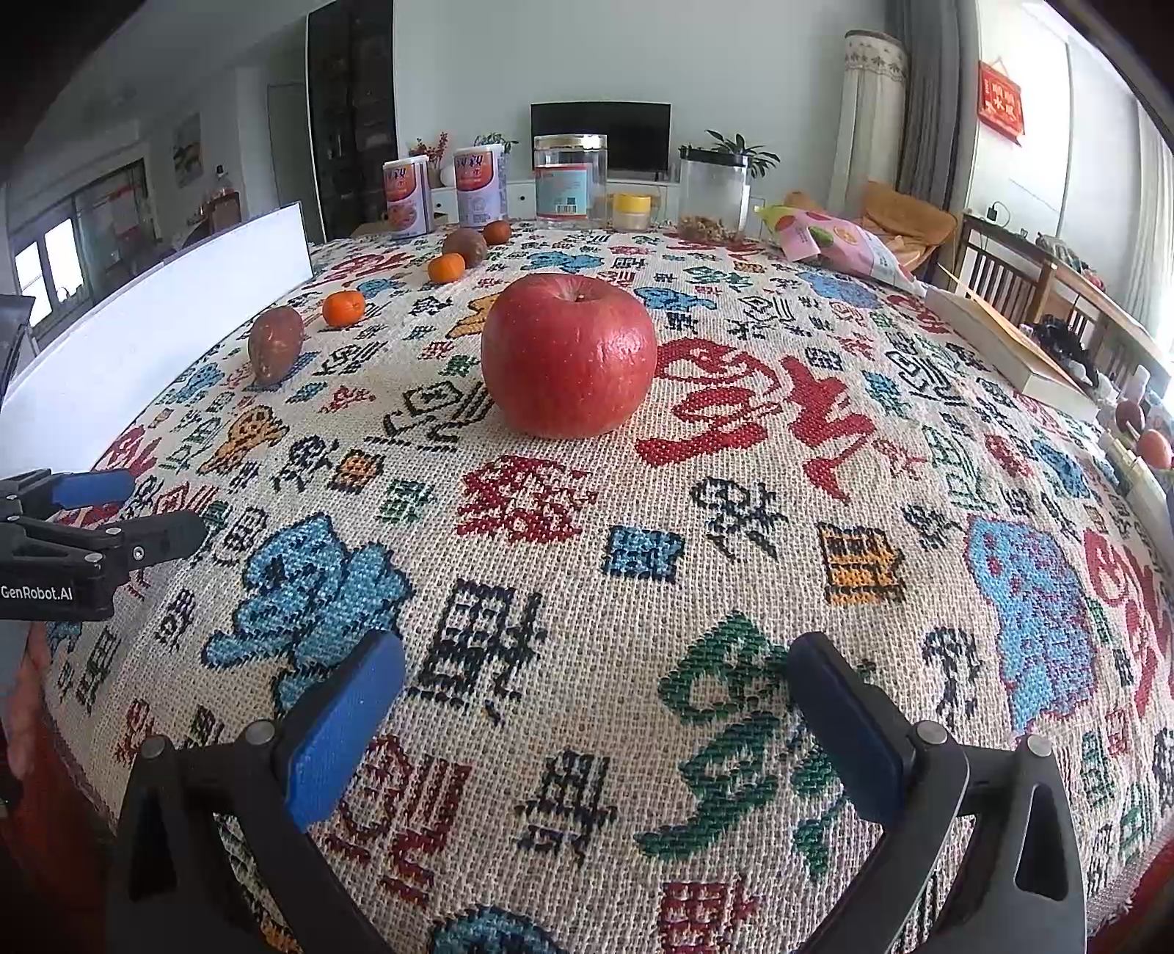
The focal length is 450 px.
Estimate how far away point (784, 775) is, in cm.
8.5
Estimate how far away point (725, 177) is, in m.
0.384
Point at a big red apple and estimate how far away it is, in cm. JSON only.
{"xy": [569, 354], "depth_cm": 13.7}
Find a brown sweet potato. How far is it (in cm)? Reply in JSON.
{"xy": [276, 343], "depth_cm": 20.4}
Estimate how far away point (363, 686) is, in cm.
8.0
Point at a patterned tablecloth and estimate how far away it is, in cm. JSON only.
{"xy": [734, 529], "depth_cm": 14.1}
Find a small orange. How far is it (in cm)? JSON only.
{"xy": [343, 307], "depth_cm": 25.9}
